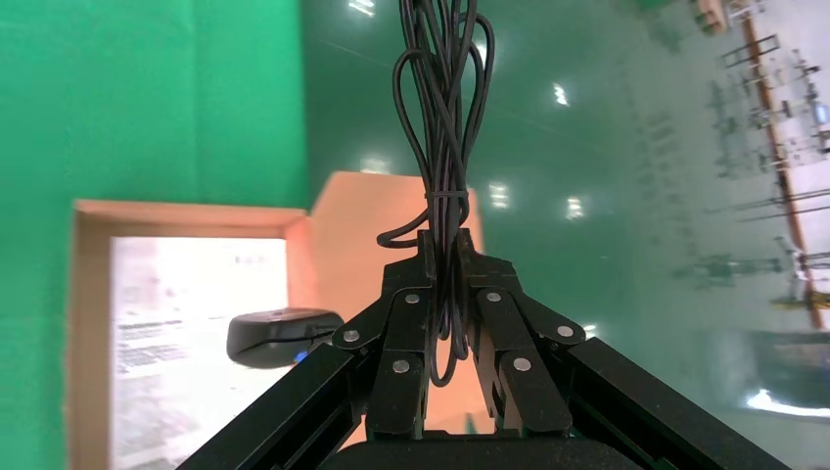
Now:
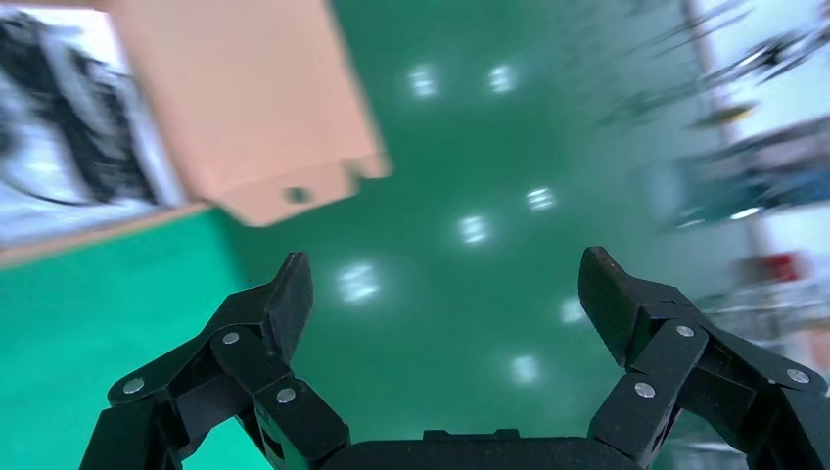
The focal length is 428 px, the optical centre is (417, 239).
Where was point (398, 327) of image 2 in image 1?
out of view
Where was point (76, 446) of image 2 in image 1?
out of view
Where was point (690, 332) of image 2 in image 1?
on the gripper
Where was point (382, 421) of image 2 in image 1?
out of view
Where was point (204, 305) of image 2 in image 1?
out of view
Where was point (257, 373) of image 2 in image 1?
on the gripper
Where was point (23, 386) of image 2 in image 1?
out of view
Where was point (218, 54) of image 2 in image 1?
hidden
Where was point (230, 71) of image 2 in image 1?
hidden
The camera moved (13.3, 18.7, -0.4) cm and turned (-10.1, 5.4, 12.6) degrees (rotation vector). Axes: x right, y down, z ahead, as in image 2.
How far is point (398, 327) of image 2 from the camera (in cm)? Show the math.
In image 1: out of view, so can't triangulate
Estimated depth ~ 63.9 cm
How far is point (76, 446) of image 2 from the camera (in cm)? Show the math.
In image 1: out of view, so can't triangulate
Estimated depth ~ 35.9 cm
